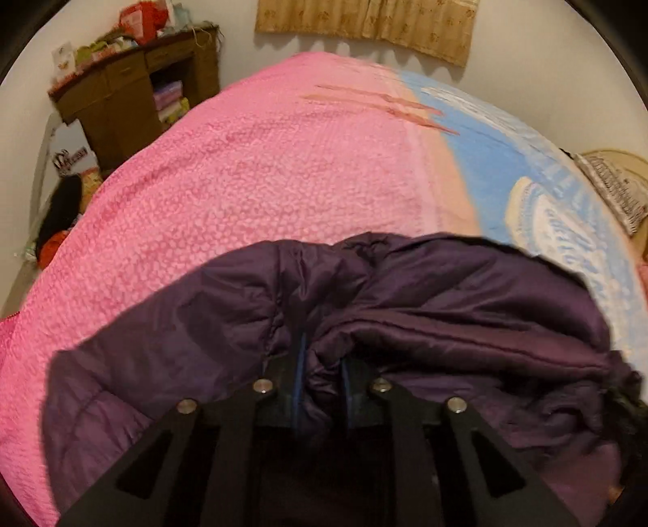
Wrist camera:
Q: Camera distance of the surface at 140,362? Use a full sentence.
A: The estimated depth of the surface at 140,362 from the camera is 4.1 inches.
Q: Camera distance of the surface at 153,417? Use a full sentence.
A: The estimated depth of the surface at 153,417 from the camera is 3.7 inches.
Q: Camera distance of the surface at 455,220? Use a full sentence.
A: The estimated depth of the surface at 455,220 from the camera is 8.8 inches.
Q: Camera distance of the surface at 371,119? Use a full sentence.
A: The estimated depth of the surface at 371,119 from the camera is 12.8 inches.
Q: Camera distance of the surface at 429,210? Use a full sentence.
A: The estimated depth of the surface at 429,210 from the camera is 8.8 inches.
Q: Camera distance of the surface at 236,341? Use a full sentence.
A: The estimated depth of the surface at 236,341 from the camera is 4.6 inches.
